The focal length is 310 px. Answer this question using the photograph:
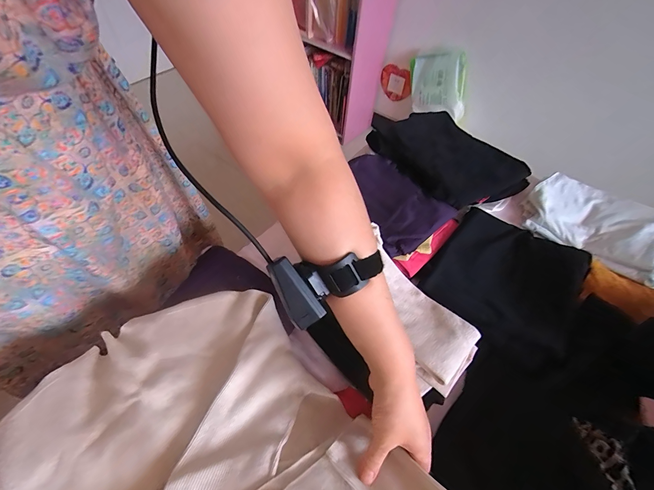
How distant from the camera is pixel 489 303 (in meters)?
0.51

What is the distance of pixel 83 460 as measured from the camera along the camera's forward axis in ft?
1.07

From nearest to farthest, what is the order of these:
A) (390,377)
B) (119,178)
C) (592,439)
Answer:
(390,377) < (592,439) < (119,178)

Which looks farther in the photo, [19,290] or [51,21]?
[19,290]

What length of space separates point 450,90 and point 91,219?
146.0 centimetres

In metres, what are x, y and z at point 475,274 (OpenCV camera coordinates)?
(0.269, 0.054, 0.557)

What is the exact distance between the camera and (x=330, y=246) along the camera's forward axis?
10.81 inches

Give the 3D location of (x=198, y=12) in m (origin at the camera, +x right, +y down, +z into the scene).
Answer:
(-0.073, -0.132, 0.173)

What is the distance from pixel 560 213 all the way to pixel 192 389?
73.6 centimetres

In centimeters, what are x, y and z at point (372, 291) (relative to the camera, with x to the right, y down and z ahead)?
(4.2, 4.4, 28.7)

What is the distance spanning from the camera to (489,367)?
1.554 ft

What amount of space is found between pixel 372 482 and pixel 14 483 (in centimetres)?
36.7

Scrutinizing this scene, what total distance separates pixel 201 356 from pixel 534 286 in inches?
21.65

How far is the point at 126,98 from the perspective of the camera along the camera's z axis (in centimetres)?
46.4

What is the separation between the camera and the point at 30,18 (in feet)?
0.66

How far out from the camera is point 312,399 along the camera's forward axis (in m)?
0.42

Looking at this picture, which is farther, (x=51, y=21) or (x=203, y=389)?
(x=203, y=389)

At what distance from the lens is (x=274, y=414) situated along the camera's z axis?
15.21 inches

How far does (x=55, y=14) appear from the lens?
7.90 inches

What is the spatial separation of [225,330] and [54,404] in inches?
8.11

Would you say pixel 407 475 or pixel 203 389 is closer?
pixel 407 475

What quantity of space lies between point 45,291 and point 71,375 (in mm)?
150

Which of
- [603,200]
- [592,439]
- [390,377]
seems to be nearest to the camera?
[390,377]
